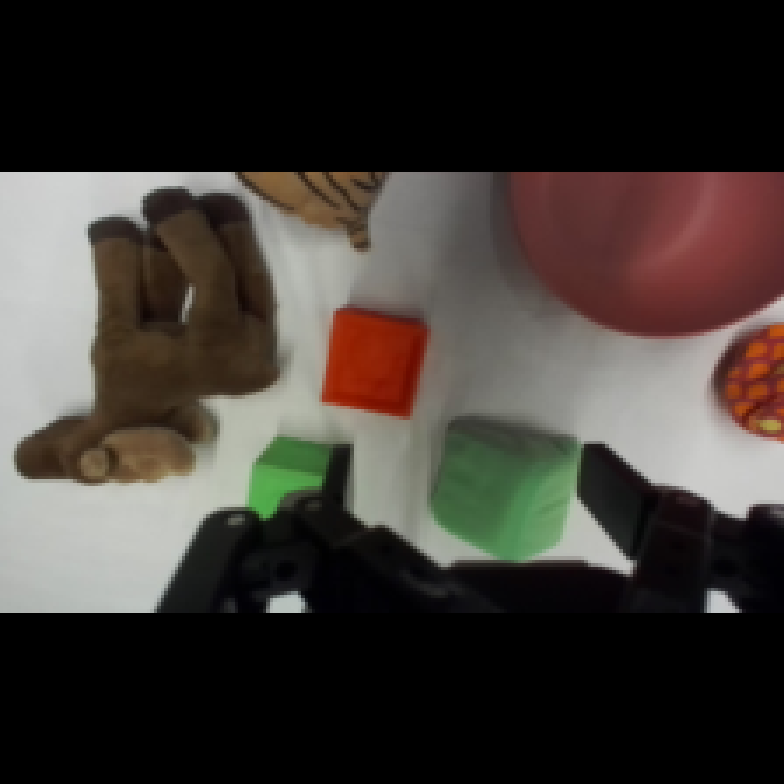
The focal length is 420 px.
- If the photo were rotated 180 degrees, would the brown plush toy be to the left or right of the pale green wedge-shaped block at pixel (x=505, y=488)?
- right
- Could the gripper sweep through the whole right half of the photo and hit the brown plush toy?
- no
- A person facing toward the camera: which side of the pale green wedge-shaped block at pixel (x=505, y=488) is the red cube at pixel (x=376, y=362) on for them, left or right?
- right
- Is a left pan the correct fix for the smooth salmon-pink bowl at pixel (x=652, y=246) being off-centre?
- no
